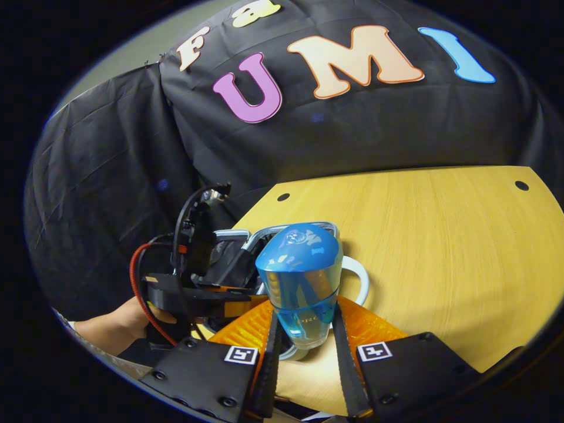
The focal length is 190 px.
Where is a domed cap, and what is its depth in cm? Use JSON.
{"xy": [299, 249], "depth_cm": 8.3}
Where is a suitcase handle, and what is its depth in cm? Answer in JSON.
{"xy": [361, 276], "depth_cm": 29.3}
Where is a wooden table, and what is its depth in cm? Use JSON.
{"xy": [428, 235], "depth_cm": 35.9}
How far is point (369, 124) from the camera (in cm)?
53.7
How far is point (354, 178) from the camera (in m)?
0.692
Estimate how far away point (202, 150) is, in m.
0.842
